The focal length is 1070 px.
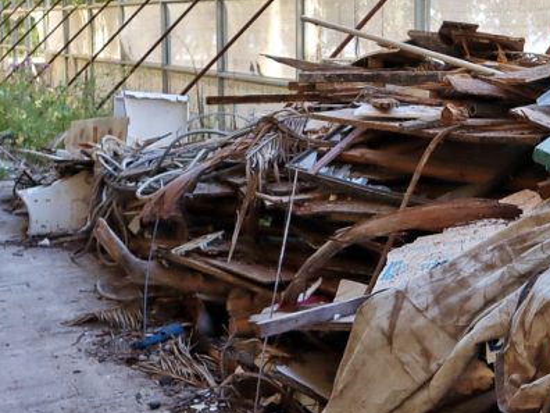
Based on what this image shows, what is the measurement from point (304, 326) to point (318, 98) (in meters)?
2.65

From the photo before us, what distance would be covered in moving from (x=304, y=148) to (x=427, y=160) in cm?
131

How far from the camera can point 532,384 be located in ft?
11.0

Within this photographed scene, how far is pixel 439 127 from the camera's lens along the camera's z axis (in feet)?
18.1

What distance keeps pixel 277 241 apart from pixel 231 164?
940 mm

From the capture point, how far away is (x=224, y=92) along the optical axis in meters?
13.8

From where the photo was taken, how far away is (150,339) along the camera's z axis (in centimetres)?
678

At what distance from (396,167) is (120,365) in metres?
2.05

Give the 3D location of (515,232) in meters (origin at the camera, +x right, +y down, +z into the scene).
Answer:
(0.98, 0.11, 4.30)

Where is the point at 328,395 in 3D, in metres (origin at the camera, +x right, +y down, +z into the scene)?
(0.26, 0.90, 5.09)

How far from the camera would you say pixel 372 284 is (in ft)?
17.2

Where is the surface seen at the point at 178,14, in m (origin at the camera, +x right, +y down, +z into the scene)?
(-1.44, -2.93, 16.83)

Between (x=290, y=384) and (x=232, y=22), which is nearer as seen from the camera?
(x=290, y=384)

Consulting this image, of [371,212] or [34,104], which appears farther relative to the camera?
[34,104]

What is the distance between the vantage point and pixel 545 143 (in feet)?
15.4

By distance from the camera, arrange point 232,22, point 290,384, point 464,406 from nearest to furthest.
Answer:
point 464,406 < point 290,384 < point 232,22

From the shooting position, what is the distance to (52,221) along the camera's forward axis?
998cm

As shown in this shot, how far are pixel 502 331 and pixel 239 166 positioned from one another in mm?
3788

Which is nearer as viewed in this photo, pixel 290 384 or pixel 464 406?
pixel 464 406

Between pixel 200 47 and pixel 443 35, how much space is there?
28.3 ft

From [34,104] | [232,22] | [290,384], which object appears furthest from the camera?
[34,104]

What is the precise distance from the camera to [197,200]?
740 cm

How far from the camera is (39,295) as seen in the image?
8.11 metres
